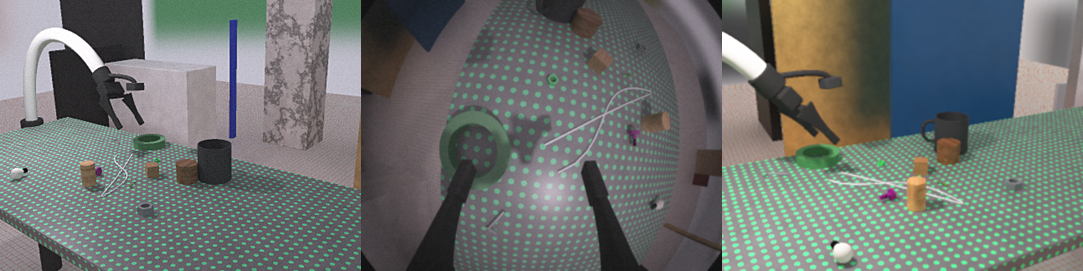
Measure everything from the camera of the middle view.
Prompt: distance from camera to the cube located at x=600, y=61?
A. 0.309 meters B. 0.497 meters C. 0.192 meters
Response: C

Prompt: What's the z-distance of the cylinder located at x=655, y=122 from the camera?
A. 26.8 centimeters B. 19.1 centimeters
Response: B

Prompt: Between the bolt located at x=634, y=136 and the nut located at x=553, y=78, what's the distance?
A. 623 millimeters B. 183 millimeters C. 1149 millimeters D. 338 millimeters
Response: B

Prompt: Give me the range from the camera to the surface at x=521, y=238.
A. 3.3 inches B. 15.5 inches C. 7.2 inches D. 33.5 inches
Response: C

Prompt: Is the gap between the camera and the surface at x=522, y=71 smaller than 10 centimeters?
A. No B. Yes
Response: A

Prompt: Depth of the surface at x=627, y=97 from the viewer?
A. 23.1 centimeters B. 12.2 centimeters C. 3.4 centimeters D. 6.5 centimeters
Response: A

